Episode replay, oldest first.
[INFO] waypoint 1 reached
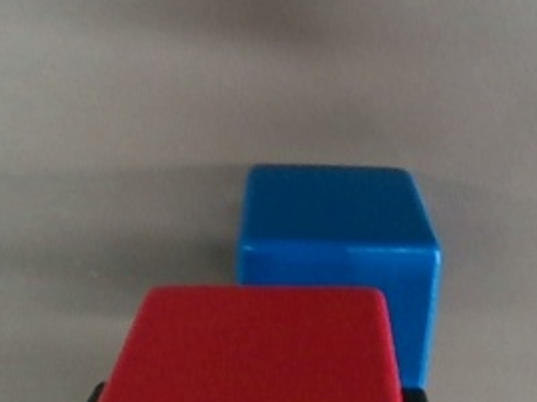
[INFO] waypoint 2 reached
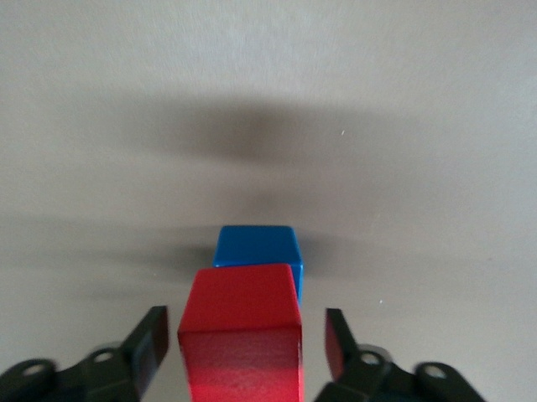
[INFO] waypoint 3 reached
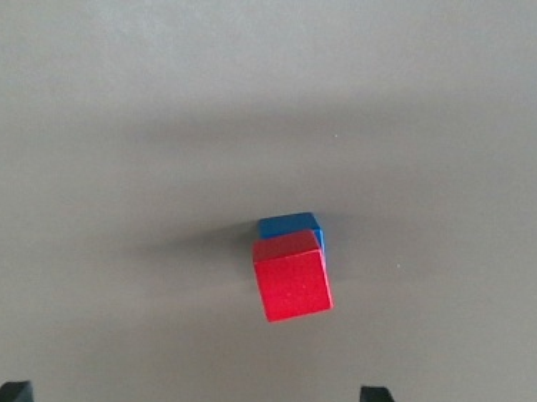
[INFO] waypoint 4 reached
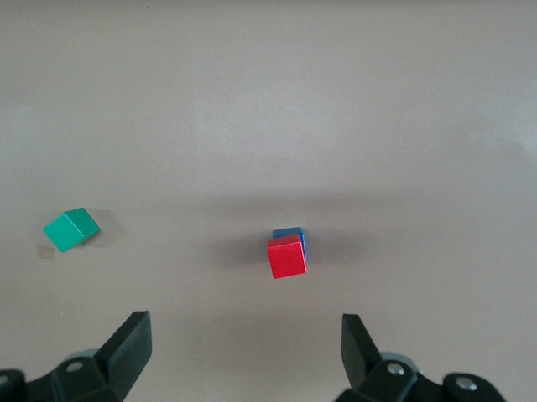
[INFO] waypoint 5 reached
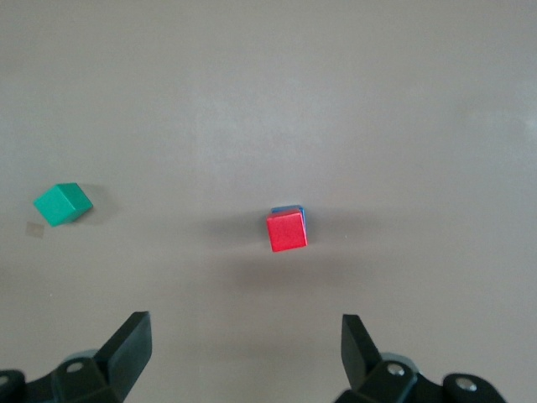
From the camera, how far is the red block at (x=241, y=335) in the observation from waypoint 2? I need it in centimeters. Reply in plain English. The scene depth at the red block at (x=241, y=335) in the observation from waypoint 2 is 12.4 cm.
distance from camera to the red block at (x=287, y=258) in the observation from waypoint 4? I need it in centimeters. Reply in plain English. Seen from the camera, the red block at (x=287, y=258) in the observation from waypoint 4 lies at a depth of 46.1 cm.
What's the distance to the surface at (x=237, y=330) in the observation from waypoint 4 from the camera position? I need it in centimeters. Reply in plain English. From the look of it, the surface at (x=237, y=330) in the observation from waypoint 4 is 58.4 cm from the camera.
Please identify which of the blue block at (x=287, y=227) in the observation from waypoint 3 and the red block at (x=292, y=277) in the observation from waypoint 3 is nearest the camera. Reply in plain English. Checking the blue block at (x=287, y=227) in the observation from waypoint 3 against the red block at (x=292, y=277) in the observation from waypoint 3, the one with less depth is the red block.
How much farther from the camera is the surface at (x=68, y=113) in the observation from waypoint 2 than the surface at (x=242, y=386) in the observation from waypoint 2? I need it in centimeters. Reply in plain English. From the camera, the surface at (x=68, y=113) in the observation from waypoint 2 is more distant than the surface at (x=242, y=386) in the observation from waypoint 2 by 5.4 cm.
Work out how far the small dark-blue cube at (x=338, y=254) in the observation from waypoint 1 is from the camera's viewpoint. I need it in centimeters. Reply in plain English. The small dark-blue cube at (x=338, y=254) in the observation from waypoint 1 has a depth from the camera of 18.7 cm.
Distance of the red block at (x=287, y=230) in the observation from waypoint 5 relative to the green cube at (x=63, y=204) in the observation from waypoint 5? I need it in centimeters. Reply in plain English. In the real scene, the green cube at (x=63, y=204) in the observation from waypoint 5 and the red block at (x=287, y=230) in the observation from waypoint 5 are separated by 34.4 cm, point to point.
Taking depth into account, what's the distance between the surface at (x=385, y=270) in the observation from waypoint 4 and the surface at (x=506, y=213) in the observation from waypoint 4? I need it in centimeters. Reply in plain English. distance from the surface at (x=385, y=270) in the observation from waypoint 4 to the surface at (x=506, y=213) in the observation from waypoint 4 is roughly 22.6 cm
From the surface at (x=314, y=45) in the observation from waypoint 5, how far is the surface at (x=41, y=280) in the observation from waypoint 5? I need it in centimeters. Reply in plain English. The estimated distance from the surface at (x=41, y=280) in the observation from waypoint 5 to the surface at (x=314, y=45) in the observation from waypoint 5 is 60.6 cm.
